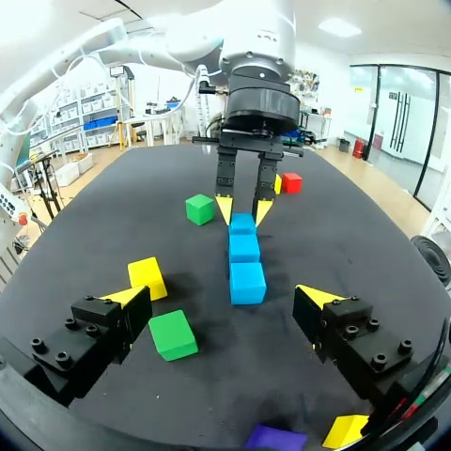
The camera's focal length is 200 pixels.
Of the red cube near (291,180) and the blue cube near (247,281), the one with the larger depth is the red cube.
A grasp on the blue cube near (247,281) requires a jaw opening of about 3.1 centimetres.
